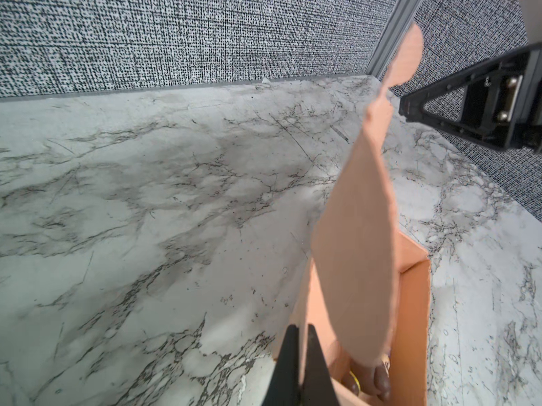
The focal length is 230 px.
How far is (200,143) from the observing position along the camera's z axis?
0.291 meters

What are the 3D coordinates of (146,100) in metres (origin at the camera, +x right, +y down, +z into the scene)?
(-0.157, -0.123, 0.313)

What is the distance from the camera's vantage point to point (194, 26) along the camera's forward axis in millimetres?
340

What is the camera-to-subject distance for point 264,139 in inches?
12.81

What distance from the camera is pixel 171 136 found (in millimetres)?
287

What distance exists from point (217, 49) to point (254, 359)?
1.318ft

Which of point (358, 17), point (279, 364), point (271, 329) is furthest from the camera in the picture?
point (358, 17)

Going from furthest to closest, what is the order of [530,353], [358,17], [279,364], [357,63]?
1. [357,63]
2. [358,17]
3. [530,353]
4. [279,364]

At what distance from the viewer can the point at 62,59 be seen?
0.958 feet

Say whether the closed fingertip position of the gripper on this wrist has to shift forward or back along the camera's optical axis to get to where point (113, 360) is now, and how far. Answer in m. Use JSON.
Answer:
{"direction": "forward", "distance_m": 0.065}

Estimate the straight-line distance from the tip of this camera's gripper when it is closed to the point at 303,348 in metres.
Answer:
0.018

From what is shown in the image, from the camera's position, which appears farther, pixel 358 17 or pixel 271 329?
pixel 358 17

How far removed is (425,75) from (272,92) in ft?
1.391

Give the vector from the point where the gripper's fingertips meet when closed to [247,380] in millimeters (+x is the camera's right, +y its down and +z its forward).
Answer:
(-27, 67, 70)

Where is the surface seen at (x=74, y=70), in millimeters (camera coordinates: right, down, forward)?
(-232, -148, 302)

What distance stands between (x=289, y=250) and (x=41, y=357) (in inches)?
7.18

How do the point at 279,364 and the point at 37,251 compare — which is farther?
the point at 37,251

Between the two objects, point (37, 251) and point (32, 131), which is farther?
point (32, 131)

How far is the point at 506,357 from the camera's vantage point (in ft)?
0.712

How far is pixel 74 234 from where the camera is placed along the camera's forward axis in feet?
0.653

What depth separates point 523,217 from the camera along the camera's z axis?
0.382m

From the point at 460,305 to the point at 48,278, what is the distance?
387mm

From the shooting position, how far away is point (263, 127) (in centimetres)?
34.1

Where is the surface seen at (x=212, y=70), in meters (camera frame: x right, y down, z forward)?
(-0.094, -0.205, 0.391)

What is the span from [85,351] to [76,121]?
0.217 metres

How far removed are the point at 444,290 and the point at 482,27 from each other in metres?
0.539

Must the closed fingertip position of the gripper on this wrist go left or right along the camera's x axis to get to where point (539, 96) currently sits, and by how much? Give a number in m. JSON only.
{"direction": "right", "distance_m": 0.165}
